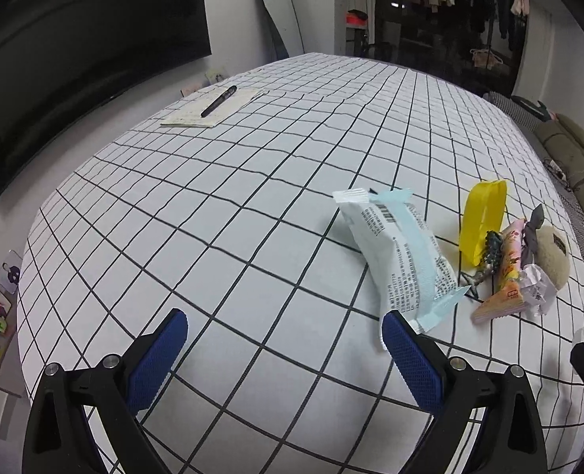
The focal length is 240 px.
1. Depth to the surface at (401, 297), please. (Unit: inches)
5.2
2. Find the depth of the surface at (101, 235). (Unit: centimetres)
19.7
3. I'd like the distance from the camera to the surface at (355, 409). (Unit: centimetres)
11.0
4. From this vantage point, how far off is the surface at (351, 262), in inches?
6.9
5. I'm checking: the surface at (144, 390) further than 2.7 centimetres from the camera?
yes
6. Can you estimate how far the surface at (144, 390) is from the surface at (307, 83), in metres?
0.571
